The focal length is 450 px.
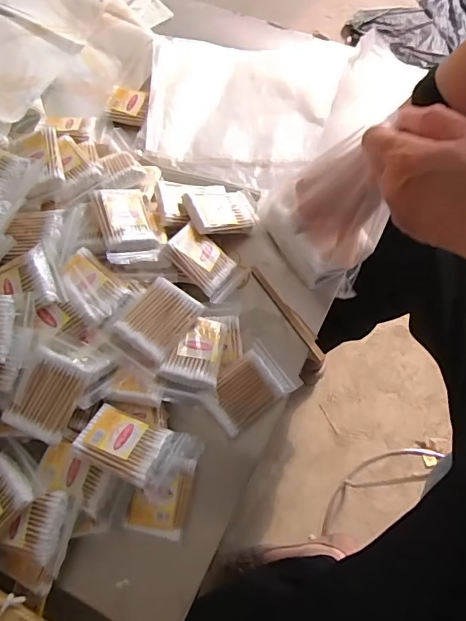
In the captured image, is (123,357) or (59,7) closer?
(123,357)

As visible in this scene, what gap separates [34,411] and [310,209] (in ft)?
1.012

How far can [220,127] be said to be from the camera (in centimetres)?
58.9

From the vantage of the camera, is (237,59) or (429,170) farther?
(237,59)

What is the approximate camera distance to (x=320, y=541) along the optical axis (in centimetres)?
74.9

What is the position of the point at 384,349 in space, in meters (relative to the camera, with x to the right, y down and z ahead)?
(0.308, 0.079, 0.920)

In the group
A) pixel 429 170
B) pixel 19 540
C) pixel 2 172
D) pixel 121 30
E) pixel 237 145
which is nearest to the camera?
pixel 429 170

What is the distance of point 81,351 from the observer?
0.417 metres

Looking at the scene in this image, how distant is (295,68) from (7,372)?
20.42 inches

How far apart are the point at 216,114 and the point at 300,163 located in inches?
5.49

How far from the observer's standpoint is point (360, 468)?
83.5cm

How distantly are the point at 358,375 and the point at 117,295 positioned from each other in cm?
61.0

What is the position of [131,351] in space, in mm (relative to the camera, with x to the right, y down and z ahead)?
(-99, 40, 439)

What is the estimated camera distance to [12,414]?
391mm

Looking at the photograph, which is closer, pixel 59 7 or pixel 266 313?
pixel 266 313

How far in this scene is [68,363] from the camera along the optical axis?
1.305 feet

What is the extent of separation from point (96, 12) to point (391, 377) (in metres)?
0.796

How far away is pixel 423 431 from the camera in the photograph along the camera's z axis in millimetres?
858

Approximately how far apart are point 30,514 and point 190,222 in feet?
1.039

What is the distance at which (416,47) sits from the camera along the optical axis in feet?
3.897

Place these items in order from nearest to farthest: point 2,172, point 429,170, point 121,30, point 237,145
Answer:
point 429,170 < point 2,172 < point 237,145 < point 121,30

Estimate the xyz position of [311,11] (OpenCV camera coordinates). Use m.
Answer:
(0.215, -0.819, 1.243)

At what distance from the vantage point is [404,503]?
79.7 cm
